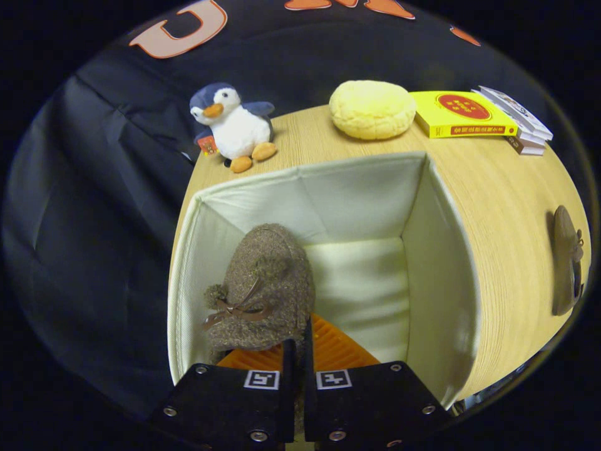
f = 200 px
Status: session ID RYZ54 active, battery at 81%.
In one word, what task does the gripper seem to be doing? Tidying
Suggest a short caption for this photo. Gripper with a brown slipper in a storage box
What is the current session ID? RYZ54
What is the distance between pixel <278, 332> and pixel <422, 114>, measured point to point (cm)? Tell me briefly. roughly 47.4 centimeters
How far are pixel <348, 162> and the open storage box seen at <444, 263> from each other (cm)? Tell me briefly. Roughly 10.7 centimeters in a straight line.
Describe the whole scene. A gripper with orange fingers reaches into an open, pale fabric storage box on a light wooden table, where there is a fuzzy brown slipper with a bow and pom-poms. Behind the box are a penguin plush, a round yellow plush item, and a bright yellow book or box beside some other books. Another brown shoe sits on the right, and dark fabric hangs in the background.
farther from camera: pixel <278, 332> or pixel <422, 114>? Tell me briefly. My answer is pixel <422, 114>.
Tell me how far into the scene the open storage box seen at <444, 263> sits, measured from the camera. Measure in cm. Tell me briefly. 11.8 centimeters, roughly.
